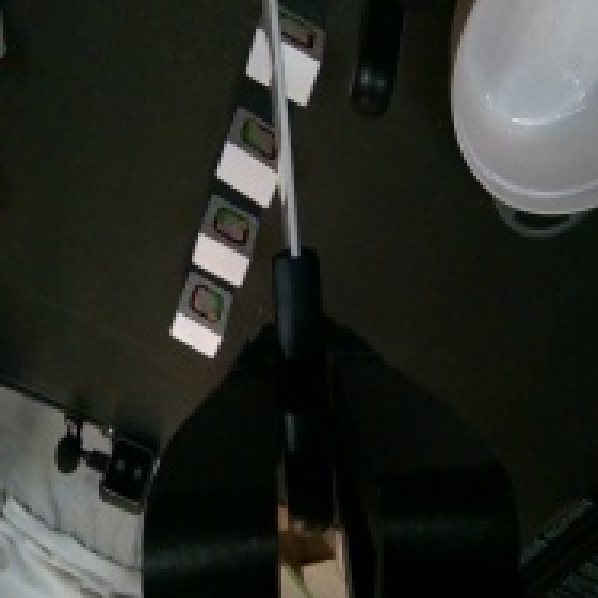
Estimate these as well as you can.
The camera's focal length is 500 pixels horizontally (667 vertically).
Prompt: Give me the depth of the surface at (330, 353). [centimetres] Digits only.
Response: 11

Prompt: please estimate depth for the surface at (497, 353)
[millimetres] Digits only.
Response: 394

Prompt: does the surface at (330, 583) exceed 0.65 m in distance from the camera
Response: Yes

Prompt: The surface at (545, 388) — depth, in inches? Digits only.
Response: 16

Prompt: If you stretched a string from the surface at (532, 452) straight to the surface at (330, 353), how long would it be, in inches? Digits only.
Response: 16

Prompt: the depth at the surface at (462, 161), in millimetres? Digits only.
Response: 319

